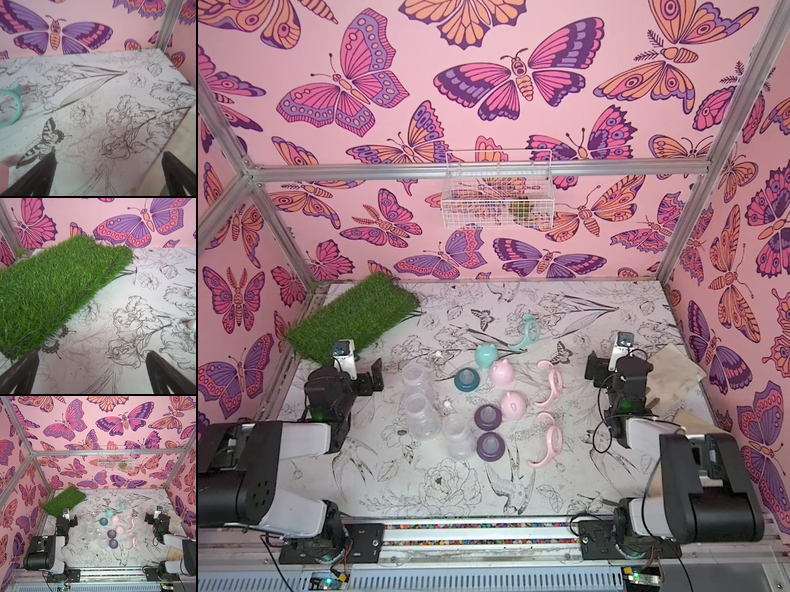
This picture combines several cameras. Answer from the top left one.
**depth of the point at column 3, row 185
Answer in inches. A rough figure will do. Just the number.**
6

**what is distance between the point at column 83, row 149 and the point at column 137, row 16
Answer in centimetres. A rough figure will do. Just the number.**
43

